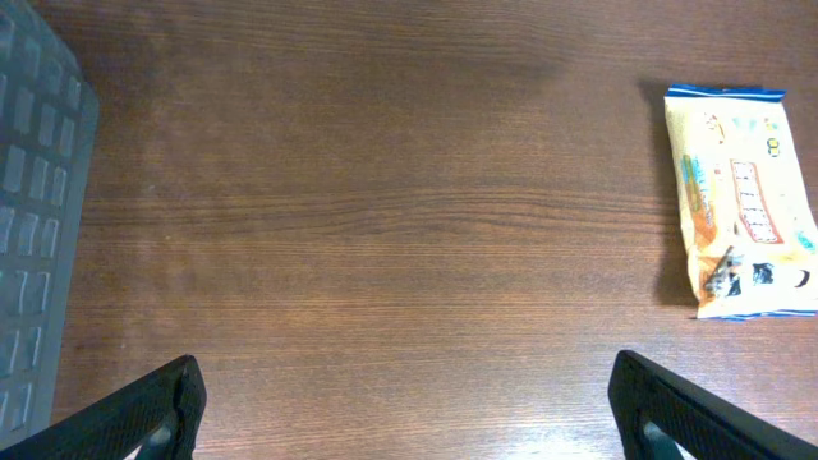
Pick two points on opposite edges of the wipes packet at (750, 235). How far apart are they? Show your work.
Physical size ≈ 22.1 cm
Edges: (730, 90), (761, 315)
Size in the image = sqrt((761 - 730)^2 + (315 - 90)^2) = 227 px
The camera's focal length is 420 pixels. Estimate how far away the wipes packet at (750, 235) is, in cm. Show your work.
Depth = focal length * physical size / size in the image = 420 * 22.1 / 227 = 40.9 cm
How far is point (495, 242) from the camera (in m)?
0.38
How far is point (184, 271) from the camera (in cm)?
34.0
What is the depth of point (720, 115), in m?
0.40
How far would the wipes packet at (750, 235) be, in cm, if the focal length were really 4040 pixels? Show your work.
Depth = focal length * physical size / size in the image = 4040 * 22.1 / 227 = 393.3 cm
